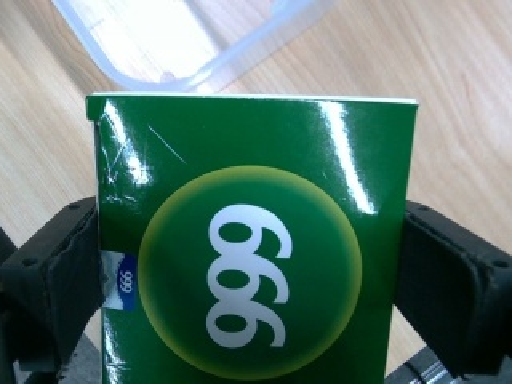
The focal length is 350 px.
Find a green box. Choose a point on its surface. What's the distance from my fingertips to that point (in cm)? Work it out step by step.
Where the fingertips would meet: at (238, 212), depth ≈ 11.2 cm
Green box: at (252, 183), depth ≈ 8.0 cm
Ahead = object depth - fingertip depth = 8.0 - 11.2 = -3.2 cm
Right of the fingertips ≈ 0.1 cm
Down from the fingertips ≈ -0.9 cm
Total distance = √(ahead² + right² + down²) = √((-3.2)² + 0.1² + (-0.9)²) = 3.3 cm
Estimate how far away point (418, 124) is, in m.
0.274
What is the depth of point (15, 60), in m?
0.252
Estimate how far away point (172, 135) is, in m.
0.080
